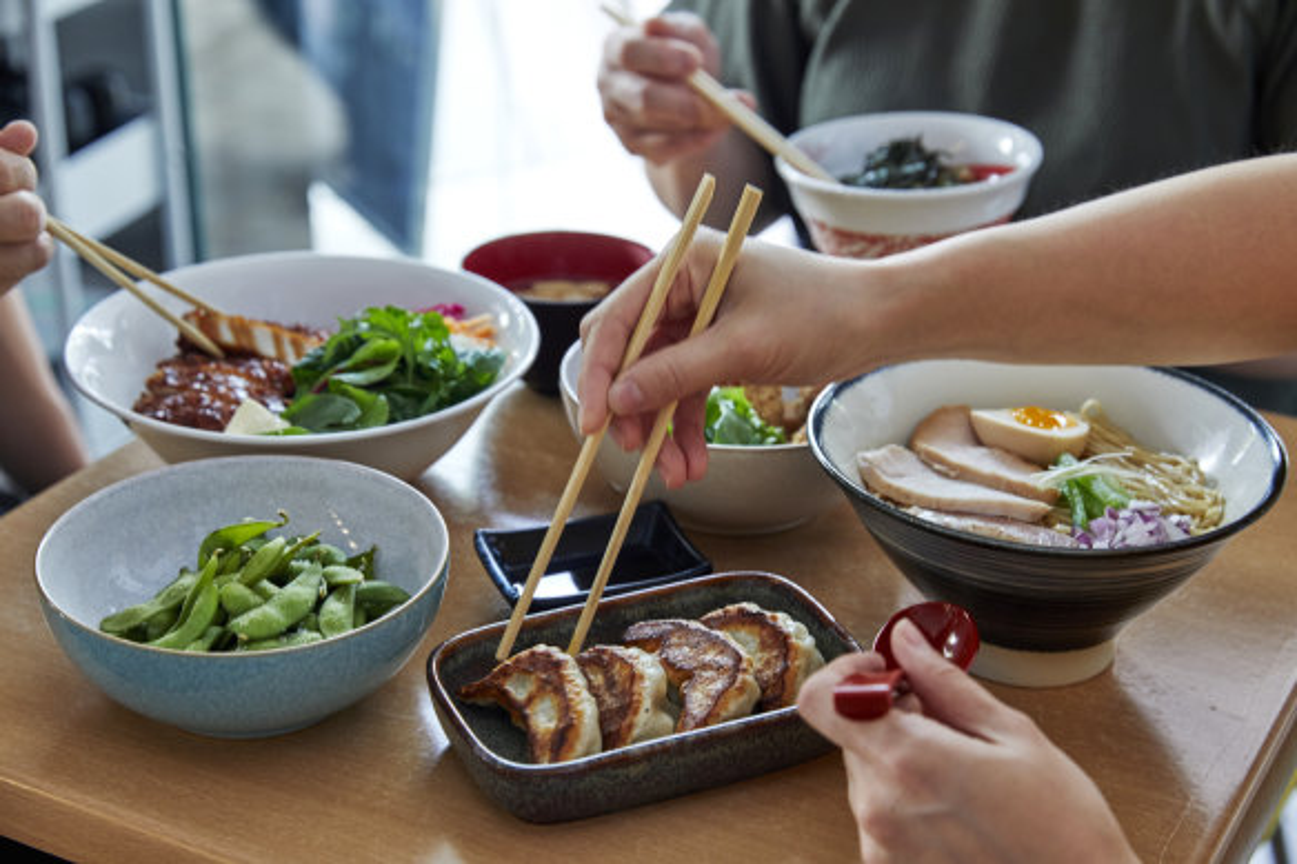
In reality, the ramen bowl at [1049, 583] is 7.1 inches wide.
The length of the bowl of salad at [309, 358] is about 9.0 inches.
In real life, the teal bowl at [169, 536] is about 6.6 inches long.
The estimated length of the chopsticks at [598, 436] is 8.1 inches.
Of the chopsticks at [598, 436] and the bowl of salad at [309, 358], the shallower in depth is the chopsticks.
